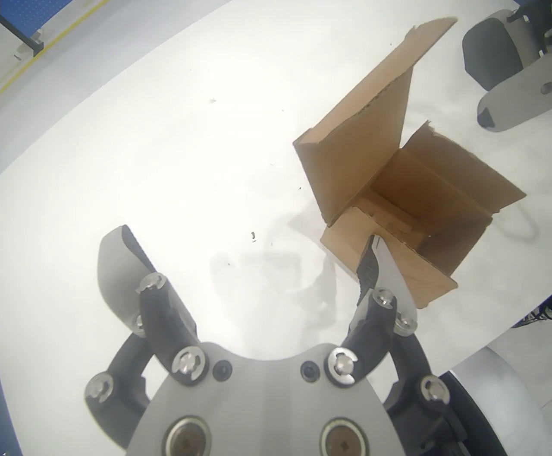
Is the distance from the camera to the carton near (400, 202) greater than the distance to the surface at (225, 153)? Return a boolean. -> False
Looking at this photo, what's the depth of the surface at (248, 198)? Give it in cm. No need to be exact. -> The camera is 25 cm from the surface at (248, 198).
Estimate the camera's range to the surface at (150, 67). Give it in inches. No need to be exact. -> 13 in or so.
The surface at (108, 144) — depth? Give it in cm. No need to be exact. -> Approximately 32 cm.
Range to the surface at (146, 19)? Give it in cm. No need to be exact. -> It's roughly 152 cm from the lens.
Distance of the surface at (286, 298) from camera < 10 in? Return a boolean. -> True
